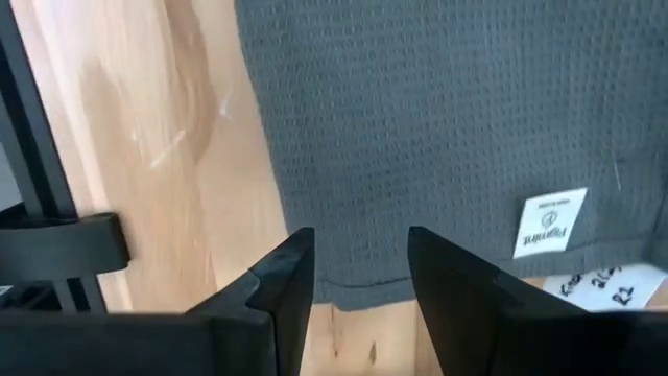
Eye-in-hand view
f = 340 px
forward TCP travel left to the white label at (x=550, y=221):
0.024 m
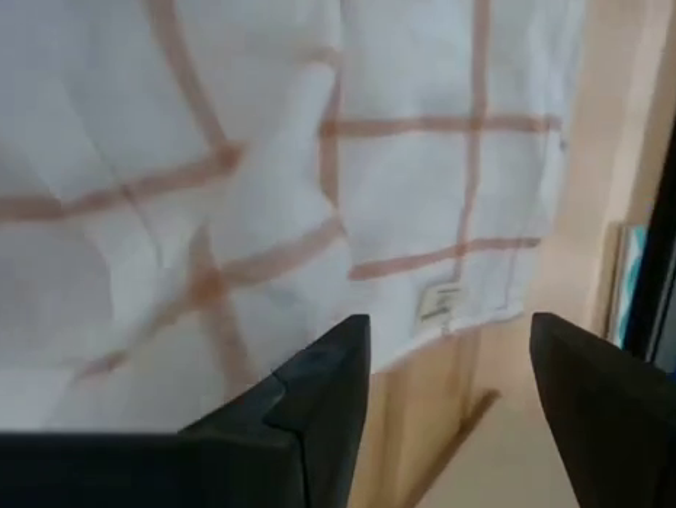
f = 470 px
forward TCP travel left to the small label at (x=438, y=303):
0.116 m
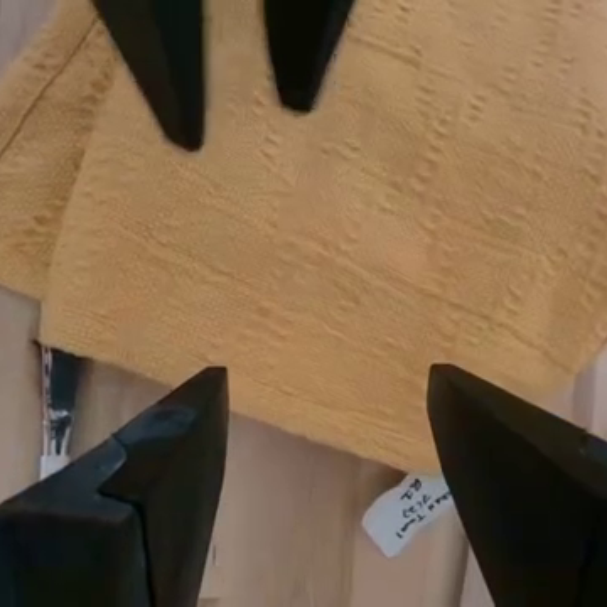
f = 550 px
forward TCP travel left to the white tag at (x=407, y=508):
0.100 m
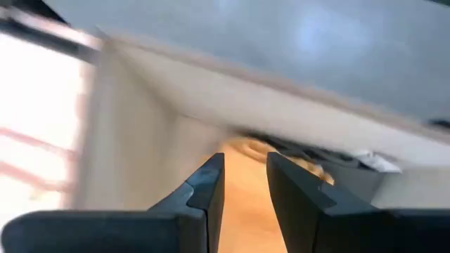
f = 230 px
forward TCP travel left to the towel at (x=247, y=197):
0.113 m
